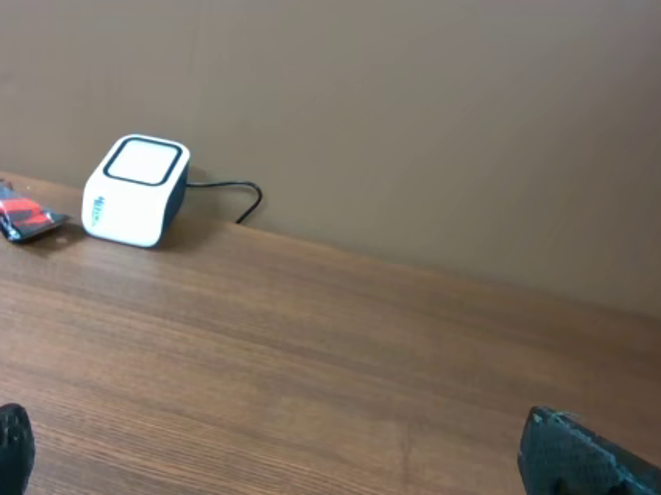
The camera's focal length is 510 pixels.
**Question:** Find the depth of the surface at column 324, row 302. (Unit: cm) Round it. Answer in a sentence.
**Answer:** Measured from the camera, the surface at column 324, row 302 is 51 centimeters away.

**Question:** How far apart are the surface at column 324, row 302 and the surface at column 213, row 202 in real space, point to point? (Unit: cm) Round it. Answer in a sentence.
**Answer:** The real-world distance between the surface at column 324, row 302 and the surface at column 213, row 202 is approximately 23 centimeters.

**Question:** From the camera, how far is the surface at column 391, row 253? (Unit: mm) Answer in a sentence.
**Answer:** In this image, the depth of the surface at column 391, row 253 is roughly 667 millimeters.

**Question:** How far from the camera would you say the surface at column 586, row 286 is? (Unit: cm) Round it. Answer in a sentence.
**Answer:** From the viewpoint of this photo, the surface at column 586, row 286 is 67 centimeters away.

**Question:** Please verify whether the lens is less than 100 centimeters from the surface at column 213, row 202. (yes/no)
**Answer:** yes

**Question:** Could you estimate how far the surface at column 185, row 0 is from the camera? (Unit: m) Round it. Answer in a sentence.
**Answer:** The depth of the surface at column 185, row 0 is 0.55 meters.

